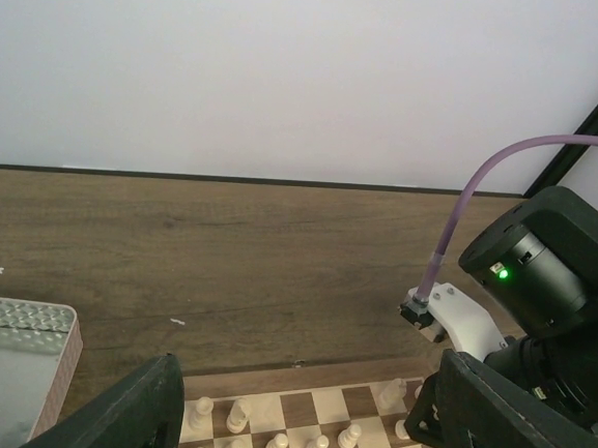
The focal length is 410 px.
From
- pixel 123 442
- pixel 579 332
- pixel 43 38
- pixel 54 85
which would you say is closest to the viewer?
pixel 123 442

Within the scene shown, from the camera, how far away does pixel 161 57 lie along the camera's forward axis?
503mm

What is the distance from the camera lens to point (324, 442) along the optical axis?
0.322 m

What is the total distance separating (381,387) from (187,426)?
0.187m

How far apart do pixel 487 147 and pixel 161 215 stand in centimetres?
60.0

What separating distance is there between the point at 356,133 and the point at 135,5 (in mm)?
356

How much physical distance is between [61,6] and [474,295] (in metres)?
0.620

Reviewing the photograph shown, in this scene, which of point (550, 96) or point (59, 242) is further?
point (550, 96)

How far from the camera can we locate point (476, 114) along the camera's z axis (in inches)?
27.35

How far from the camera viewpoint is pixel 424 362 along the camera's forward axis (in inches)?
17.05

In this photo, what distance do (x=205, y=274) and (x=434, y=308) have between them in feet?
0.898

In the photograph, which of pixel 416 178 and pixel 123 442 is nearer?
pixel 123 442

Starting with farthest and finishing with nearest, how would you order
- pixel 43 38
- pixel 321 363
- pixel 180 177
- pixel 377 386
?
pixel 180 177 > pixel 43 38 > pixel 321 363 > pixel 377 386

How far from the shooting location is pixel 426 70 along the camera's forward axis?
2.001ft

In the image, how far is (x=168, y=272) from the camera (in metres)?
0.462

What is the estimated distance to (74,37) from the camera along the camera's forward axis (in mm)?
464

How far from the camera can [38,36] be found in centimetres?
45.5

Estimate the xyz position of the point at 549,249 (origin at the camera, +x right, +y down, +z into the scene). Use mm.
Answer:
(132, 14, 208)

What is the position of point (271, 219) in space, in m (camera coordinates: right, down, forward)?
(-0.039, -0.006, 0.575)

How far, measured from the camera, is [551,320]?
211 millimetres

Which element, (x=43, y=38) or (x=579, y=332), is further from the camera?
(x=43, y=38)

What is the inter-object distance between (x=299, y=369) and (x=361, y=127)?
410mm

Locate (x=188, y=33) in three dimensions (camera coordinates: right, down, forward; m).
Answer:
(-0.133, -0.229, 0.491)
